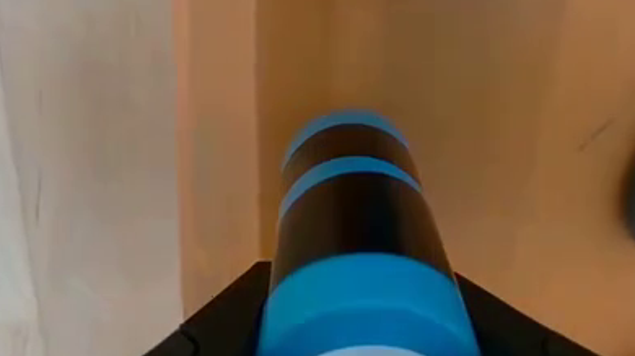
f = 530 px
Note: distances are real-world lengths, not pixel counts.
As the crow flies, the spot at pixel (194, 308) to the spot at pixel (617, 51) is 6 in.
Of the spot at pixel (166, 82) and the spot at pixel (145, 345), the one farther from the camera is the spot at pixel (145, 345).
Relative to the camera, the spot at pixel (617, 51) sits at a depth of 6 in.
